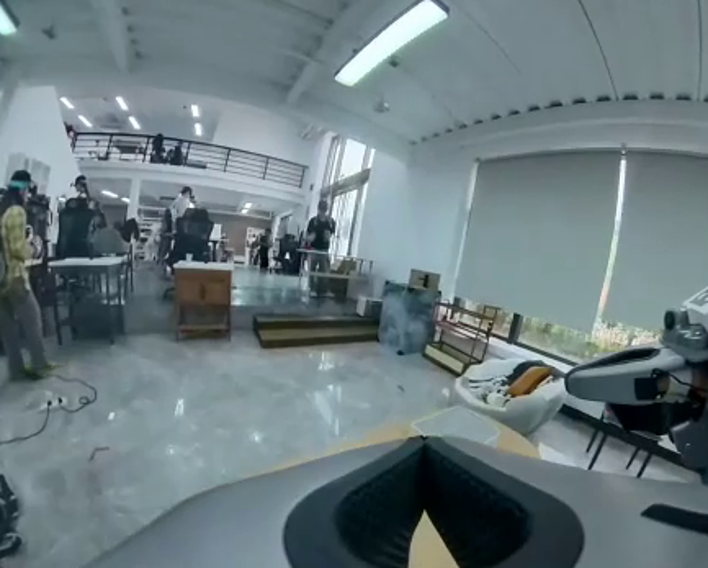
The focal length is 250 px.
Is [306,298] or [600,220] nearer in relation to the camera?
[600,220]

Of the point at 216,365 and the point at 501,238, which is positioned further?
the point at 501,238

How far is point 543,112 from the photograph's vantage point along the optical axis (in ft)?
5.880

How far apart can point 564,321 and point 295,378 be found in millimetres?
2568

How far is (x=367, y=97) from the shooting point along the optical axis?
2.616 meters

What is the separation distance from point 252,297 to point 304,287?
3.562 ft

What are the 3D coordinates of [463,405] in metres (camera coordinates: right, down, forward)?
(0.762, 0.872, 1.518)

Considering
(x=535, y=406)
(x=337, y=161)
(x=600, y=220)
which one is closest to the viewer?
(x=535, y=406)

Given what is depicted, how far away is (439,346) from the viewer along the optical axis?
9.071ft

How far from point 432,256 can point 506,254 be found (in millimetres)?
1037

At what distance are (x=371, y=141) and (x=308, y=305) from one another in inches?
97.50

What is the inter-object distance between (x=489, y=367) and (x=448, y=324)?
2.835ft

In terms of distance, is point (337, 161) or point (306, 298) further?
point (337, 161)

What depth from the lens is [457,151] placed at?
116.72 inches

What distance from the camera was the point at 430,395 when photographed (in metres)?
1.918

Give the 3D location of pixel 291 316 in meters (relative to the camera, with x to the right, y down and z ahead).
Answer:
(-0.789, 0.399, 3.170)

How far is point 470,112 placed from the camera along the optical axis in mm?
2354

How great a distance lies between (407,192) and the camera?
378.7cm

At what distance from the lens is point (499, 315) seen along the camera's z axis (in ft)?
8.338

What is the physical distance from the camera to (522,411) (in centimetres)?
122.8

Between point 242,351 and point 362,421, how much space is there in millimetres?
1537

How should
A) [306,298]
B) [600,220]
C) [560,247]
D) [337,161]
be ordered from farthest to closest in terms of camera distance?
[337,161] → [306,298] → [560,247] → [600,220]

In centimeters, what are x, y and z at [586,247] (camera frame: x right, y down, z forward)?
(207.1, -41.8, 165.0)
